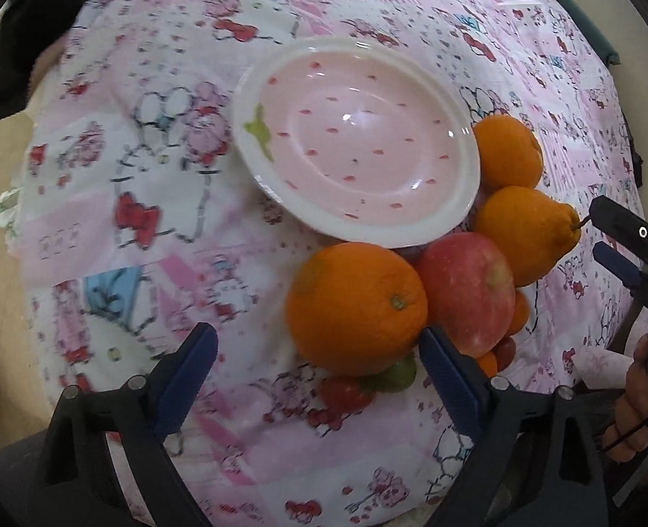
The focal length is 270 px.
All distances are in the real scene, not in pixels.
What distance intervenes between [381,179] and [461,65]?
231 millimetres

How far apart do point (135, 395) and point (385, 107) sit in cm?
25.8

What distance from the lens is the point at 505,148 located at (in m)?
0.17

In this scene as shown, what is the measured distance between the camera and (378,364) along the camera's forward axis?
0.383ft

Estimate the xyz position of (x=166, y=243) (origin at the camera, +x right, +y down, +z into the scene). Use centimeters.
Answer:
(-10.0, -1.2, 14.9)

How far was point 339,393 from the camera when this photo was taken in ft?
0.46

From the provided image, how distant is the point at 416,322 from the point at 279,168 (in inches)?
4.95

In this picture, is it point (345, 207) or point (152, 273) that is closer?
point (152, 273)

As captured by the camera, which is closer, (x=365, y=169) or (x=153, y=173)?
(x=153, y=173)

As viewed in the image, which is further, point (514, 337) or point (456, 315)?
point (514, 337)

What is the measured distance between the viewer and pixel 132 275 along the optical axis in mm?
139

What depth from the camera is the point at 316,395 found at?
159mm

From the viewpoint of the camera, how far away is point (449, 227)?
0.17 m

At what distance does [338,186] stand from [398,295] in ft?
0.34

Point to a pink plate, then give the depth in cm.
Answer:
(354, 148), 19.4 cm

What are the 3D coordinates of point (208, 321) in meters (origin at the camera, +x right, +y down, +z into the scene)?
(-0.069, 0.035, 0.148)

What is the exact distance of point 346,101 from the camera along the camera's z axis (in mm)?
199

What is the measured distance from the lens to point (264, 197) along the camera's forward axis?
17.0 cm
